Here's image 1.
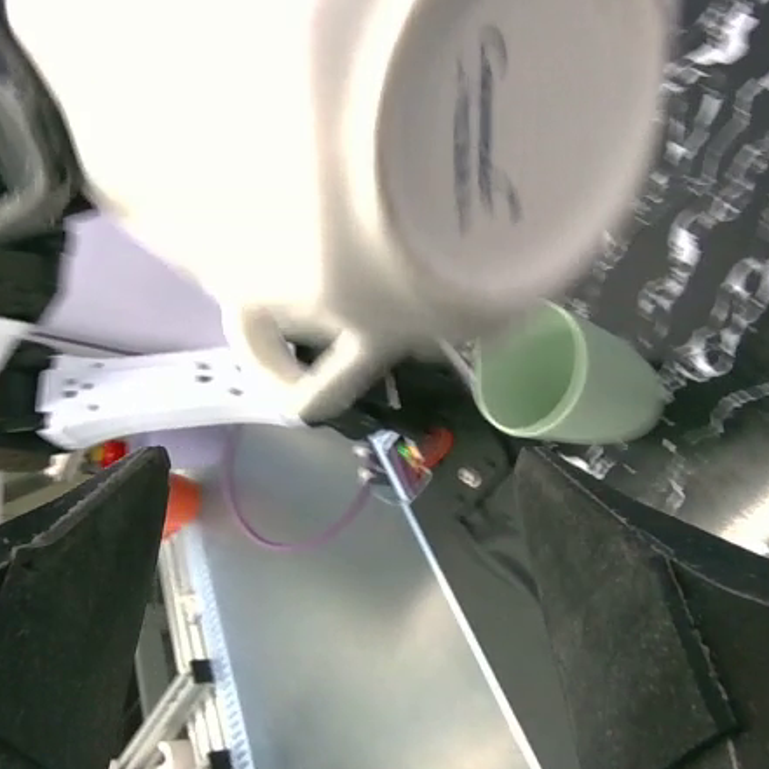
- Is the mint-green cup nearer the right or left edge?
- right
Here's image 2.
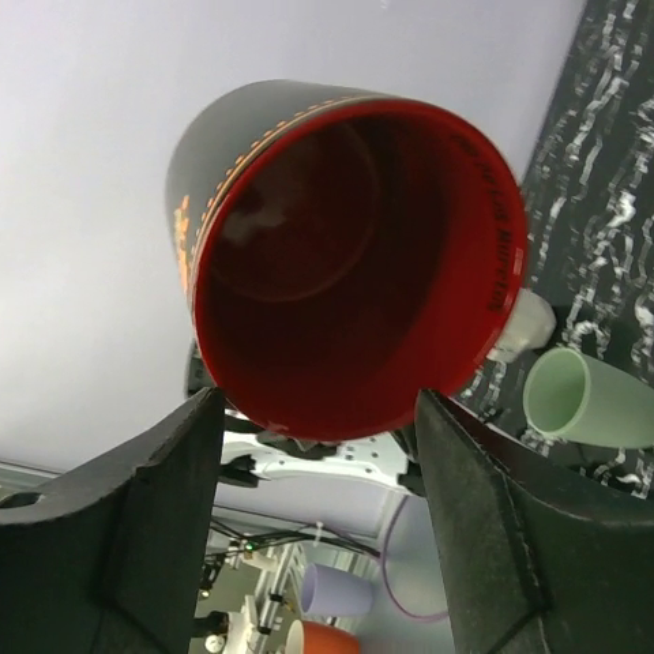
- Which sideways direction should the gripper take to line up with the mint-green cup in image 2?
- right
